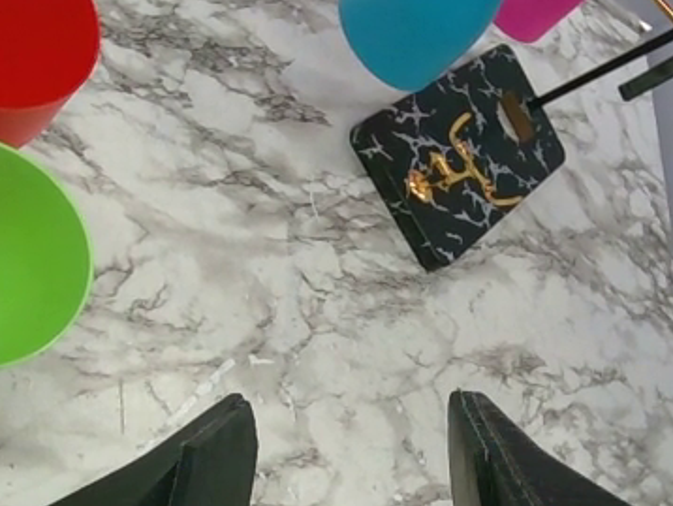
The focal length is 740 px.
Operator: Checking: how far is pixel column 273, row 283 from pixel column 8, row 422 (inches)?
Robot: 7.8
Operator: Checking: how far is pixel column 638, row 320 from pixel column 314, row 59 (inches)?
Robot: 18.9
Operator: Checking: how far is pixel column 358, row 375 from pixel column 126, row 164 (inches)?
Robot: 8.7
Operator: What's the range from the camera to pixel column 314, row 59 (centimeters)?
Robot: 61.7
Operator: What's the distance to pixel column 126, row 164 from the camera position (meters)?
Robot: 0.486
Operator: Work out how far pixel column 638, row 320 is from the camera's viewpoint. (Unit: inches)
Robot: 32.4
